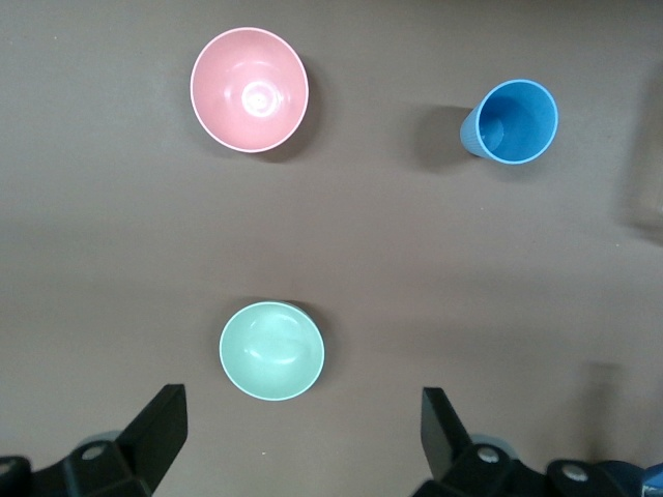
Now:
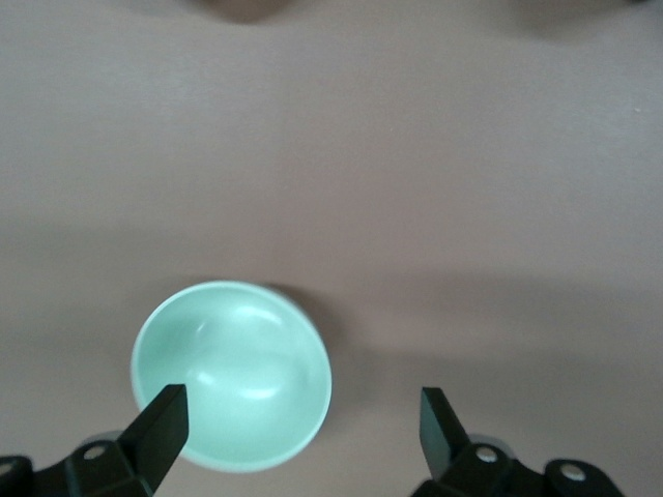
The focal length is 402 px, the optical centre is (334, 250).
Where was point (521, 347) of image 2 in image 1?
[428, 333]
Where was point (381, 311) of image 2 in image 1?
[351, 314]
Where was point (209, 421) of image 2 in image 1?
[257, 377]
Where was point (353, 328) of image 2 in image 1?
[336, 324]
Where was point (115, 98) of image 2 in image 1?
[204, 201]
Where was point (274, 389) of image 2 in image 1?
[291, 359]
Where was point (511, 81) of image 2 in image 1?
[416, 193]
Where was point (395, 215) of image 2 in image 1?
[357, 263]
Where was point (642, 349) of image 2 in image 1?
[493, 333]
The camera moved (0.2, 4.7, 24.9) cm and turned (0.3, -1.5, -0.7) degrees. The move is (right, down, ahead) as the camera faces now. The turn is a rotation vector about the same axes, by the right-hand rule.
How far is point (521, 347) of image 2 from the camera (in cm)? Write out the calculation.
In image 1: (428, 333)
Lens distortion: small
With the camera's turn undone = (428, 333) rotated by (-0.3, 1.5, 0.7) degrees = (438, 337)
Parallax in x = 438 − 521 = -83 px
Pixels from centre = 438 − 334 = 104 px
Depth = (focal length × move right − pixels from centre × move ahead) ÷ parallax = (402 × 0.2 − 104 × 24.9) ÷ (-83) = (80.4 − 2589.6) ÷ (-83) = -2509.2 ÷ (-83) = 30.2 cm
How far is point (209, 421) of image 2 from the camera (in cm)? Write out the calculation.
In image 1: (257, 377)
Lens distortion: small
With the camera's turn undone = (257, 377) rotated by (-0.3, 1.5, 0.7) degrees = (266, 378)
Parallax in x = 266 − 209 = 57 px
Pixels from centre = 266 − 334 = -68 px
Depth = (focal length × move right − pixels from centre × move ahead) ÷ parallax = (402 × 0.2 − (-68) × 24.9) ÷ 57 = (80.4 − (-1693.2)) ÷ 57 = 1773.6 ÷ 57 = 31.1 cm
